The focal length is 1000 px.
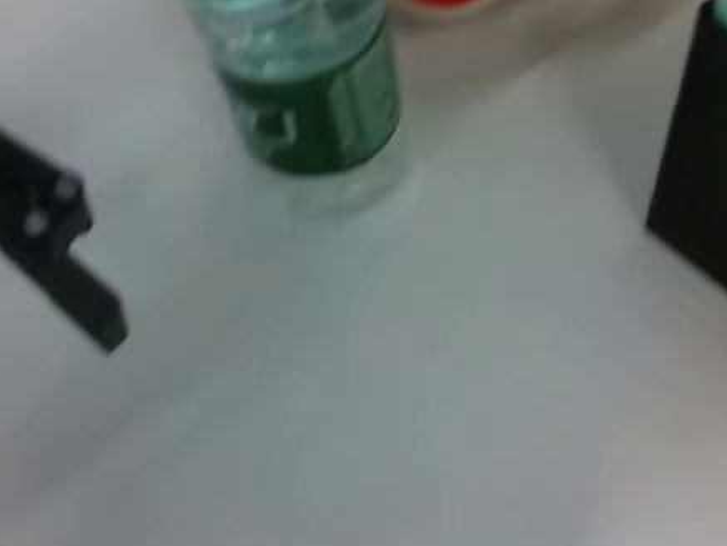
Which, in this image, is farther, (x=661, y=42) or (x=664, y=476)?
(x=661, y=42)

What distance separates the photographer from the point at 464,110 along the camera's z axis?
387 millimetres

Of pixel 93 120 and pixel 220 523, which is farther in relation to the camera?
pixel 93 120

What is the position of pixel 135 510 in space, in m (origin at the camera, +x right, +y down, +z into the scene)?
(-0.074, 0.077, 0.326)

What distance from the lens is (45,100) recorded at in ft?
1.365

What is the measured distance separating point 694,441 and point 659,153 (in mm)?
108

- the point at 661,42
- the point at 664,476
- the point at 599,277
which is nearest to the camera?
the point at 664,476

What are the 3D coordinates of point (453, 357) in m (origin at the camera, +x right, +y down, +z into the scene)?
(0.030, 0.028, 0.338)

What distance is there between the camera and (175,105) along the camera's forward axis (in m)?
0.406

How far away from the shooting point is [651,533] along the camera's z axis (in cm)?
30.4

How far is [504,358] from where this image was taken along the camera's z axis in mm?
336

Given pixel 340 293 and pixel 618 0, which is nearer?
pixel 340 293

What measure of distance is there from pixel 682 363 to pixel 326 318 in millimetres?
119

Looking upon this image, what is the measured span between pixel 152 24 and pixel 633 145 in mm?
205

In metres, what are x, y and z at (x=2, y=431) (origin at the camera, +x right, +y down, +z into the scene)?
(-0.124, 0.055, 0.346)

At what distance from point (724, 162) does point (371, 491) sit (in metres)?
0.145

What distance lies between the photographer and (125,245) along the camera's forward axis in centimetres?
37.6

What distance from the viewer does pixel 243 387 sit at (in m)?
0.343

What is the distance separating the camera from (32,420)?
34.7 centimetres

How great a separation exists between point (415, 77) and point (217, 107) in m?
0.080

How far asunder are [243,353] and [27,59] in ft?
0.573

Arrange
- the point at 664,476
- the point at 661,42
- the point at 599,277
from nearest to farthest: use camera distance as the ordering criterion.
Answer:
the point at 664,476, the point at 599,277, the point at 661,42

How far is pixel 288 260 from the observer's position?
0.365m
